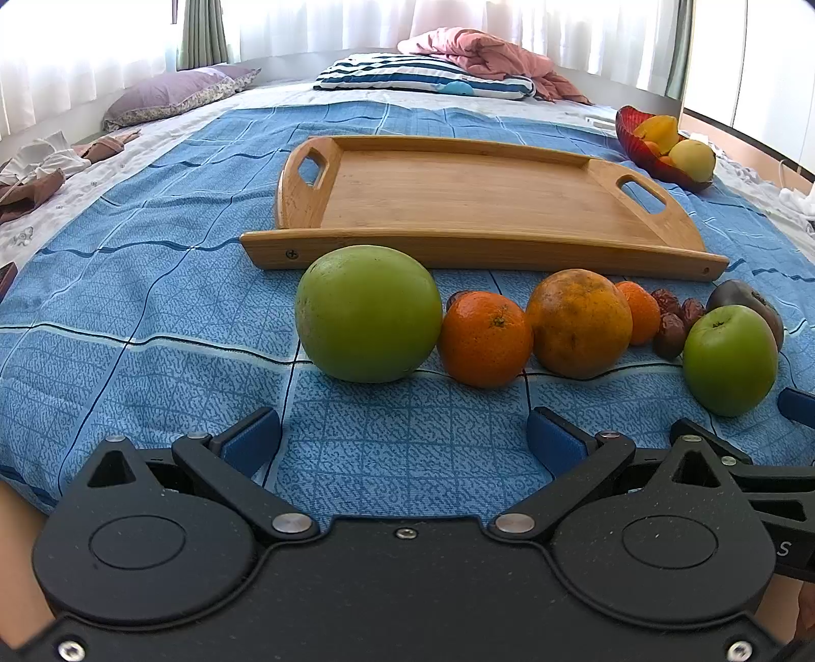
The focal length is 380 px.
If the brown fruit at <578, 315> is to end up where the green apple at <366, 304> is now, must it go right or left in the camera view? Left.
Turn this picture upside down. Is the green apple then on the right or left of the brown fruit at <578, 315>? Right.
